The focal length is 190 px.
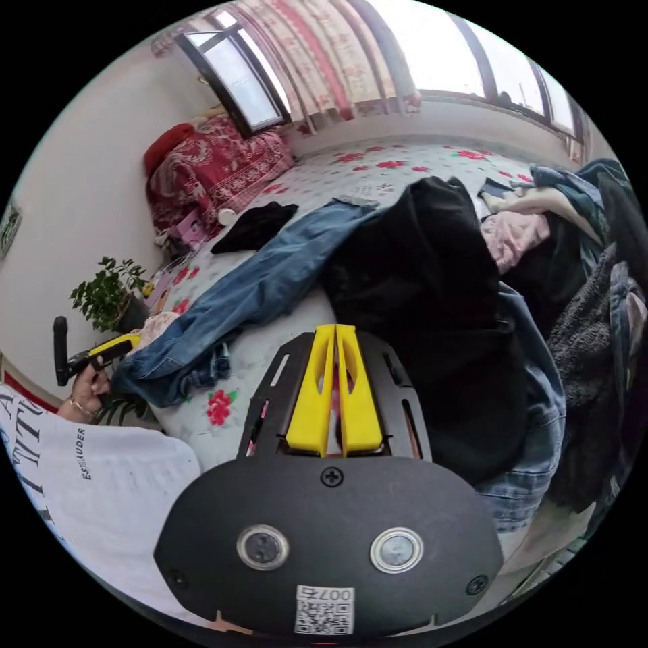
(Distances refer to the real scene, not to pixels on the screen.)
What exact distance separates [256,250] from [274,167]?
1.100 m

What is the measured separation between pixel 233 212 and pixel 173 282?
0.546 meters

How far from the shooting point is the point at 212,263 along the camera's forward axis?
0.742m

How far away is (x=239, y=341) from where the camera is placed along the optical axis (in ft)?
1.447

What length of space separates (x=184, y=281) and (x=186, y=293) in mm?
141

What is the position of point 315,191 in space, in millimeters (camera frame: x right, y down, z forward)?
(-44, -675, 773)

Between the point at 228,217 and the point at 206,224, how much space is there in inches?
6.21

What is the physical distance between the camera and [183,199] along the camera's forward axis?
77.4cm

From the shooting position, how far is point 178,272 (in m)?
0.905

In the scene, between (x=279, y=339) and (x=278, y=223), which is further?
(x=278, y=223)

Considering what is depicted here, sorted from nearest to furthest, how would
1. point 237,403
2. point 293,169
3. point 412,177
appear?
point 237,403
point 412,177
point 293,169

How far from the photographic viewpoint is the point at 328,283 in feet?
1.322

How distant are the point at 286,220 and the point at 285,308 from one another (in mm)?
461

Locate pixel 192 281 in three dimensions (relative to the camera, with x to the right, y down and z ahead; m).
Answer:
(-0.616, -0.235, 0.745)

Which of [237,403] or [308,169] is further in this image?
[308,169]

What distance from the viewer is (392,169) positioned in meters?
0.684

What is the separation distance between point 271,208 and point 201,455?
85.1 cm

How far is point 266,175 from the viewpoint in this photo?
1095 mm

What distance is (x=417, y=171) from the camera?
2.021 ft

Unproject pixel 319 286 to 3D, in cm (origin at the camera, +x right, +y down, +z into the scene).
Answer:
(-1.2, -10.5, 43.6)

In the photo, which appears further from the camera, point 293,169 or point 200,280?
point 293,169

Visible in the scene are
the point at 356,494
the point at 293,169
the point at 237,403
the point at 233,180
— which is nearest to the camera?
the point at 356,494

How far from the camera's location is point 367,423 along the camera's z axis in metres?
0.064
